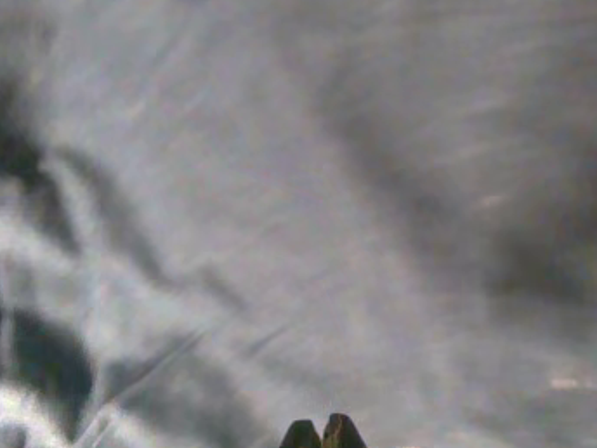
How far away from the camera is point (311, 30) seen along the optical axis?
0.138 m

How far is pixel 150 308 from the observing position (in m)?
0.206

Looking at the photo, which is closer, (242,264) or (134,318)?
(242,264)

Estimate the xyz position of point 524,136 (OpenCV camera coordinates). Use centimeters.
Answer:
(4.7, -1.8, 11.6)

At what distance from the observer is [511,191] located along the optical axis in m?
0.120

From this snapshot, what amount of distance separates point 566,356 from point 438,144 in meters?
0.055

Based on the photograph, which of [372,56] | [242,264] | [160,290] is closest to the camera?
[372,56]

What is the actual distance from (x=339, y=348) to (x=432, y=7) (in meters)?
0.092

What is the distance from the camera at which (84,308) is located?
0.227 m

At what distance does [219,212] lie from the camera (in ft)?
0.568

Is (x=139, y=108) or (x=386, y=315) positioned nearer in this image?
(x=386, y=315)

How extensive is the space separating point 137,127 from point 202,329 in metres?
0.070

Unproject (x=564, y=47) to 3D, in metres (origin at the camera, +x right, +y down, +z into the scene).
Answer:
(0.051, -0.034, 0.107)

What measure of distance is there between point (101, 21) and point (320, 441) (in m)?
0.152

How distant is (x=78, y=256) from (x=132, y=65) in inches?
3.22

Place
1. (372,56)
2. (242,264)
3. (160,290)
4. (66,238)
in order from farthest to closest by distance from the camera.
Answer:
(66,238), (160,290), (242,264), (372,56)

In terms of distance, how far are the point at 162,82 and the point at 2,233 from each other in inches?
4.79

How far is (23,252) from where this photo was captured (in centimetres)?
24.0

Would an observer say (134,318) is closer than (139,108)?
No

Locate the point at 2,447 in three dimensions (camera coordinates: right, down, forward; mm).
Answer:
(-145, 109, 273)

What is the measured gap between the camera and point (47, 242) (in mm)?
230

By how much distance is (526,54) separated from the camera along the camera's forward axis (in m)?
0.112

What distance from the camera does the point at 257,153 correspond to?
0.158 m
